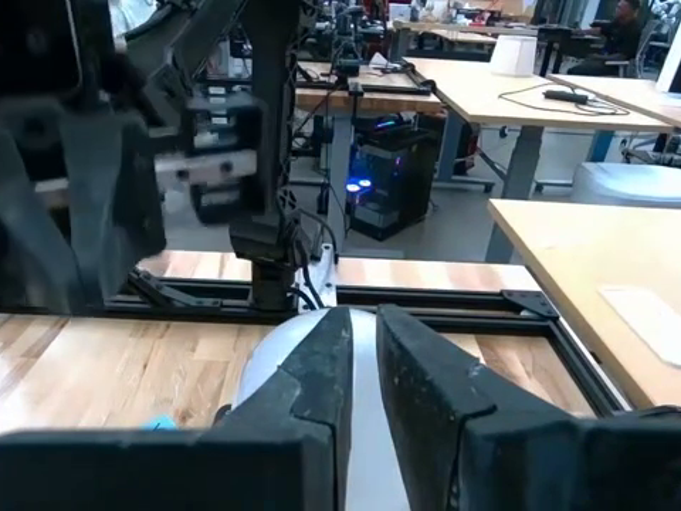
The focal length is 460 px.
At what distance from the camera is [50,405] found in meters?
0.45

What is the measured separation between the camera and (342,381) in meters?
0.07

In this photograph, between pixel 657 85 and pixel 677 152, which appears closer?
pixel 657 85

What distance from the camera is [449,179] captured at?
299.9cm

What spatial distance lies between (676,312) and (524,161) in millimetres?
1351

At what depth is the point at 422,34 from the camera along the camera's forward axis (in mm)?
3454

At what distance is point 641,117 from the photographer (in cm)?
177.9

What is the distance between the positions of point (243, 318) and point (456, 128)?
101.00 inches

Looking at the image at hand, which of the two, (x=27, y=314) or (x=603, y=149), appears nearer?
(x=27, y=314)

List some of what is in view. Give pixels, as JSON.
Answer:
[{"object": "pale bulb", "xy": [280, 359]}]

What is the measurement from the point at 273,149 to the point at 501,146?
3.49 meters

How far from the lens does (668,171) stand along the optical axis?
5.604ft

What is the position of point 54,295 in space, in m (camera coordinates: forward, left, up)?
(0.126, 0.080, -0.011)

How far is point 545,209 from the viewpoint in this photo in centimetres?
98.4

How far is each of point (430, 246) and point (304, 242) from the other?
1842 millimetres

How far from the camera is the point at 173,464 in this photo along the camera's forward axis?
3.4 cm

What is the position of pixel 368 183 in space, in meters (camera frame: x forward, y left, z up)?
(2.294, -0.134, 0.355)

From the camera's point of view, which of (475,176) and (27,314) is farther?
(475,176)
